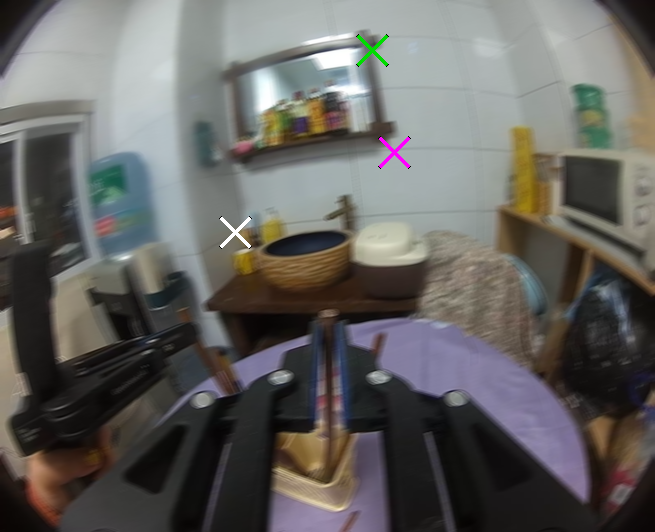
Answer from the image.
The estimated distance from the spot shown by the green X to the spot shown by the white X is one thousand one hundred fourteen millimetres.
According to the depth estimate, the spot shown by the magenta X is one thousand sixteen millimetres from the camera.
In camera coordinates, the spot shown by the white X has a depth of one thousand one hundred sixty-three millimetres.
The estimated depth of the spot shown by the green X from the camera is eight hundred thirty-seven millimetres.
